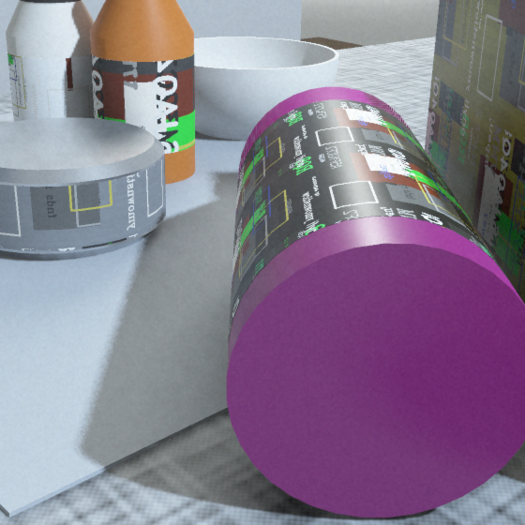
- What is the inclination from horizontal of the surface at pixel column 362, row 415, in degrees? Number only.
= 90
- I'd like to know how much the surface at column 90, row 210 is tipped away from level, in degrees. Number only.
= 90
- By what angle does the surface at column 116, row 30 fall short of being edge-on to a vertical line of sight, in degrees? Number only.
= 30
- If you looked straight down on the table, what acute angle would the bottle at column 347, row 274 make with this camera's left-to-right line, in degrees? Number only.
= 90
